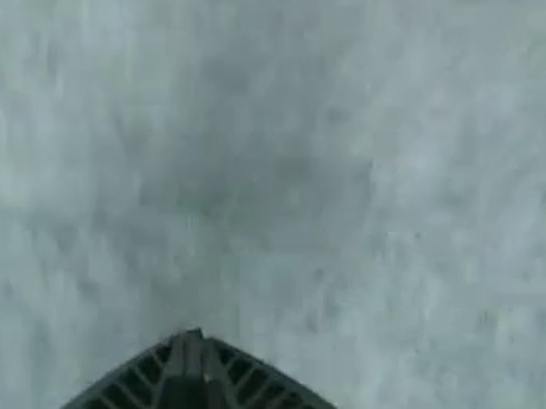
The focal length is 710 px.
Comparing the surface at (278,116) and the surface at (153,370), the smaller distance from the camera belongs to the surface at (153,370).
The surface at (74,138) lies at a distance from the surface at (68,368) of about 76 mm.
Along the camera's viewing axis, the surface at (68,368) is 230 mm out.
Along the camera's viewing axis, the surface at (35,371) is 226 mm out.
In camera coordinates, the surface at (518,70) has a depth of 315 mm.
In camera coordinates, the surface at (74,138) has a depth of 237 mm.
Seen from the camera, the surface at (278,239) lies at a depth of 263 mm.
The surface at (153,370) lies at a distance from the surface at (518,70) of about 248 mm.
